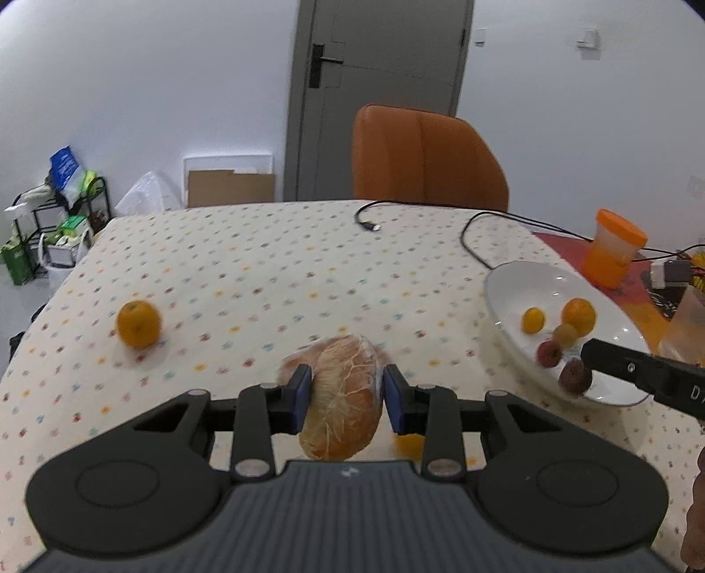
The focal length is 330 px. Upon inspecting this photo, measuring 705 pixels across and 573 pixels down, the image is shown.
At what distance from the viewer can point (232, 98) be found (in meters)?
1.302

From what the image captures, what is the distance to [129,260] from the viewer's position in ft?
1.043

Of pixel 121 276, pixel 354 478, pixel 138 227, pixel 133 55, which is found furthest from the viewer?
pixel 133 55

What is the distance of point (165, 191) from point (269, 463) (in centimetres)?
161.9

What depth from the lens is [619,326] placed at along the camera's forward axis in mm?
277

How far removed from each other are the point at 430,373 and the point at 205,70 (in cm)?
163.4

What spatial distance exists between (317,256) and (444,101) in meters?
1.616

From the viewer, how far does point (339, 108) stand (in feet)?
4.710

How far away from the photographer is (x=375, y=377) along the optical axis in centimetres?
12.9

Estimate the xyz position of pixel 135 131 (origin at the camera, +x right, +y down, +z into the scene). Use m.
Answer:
(-1.070, -0.820, 1.240)

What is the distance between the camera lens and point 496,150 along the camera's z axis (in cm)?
129.2

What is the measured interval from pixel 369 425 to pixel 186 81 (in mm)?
1695

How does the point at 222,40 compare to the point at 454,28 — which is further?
the point at 454,28

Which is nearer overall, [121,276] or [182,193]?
[121,276]

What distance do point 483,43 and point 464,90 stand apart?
0.305 meters

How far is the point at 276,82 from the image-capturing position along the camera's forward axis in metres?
1.306

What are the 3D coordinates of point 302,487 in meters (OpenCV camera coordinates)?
(-0.009, 0.036, 0.054)

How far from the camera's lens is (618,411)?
0.215 metres

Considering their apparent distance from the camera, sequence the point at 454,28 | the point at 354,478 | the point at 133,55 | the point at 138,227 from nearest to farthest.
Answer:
the point at 354,478 < the point at 138,227 < the point at 133,55 < the point at 454,28

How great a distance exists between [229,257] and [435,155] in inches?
21.96

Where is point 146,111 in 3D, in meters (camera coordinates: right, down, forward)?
(-0.994, -0.903, 1.201)

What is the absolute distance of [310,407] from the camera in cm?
12.1

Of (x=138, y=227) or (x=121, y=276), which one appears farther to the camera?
(x=138, y=227)
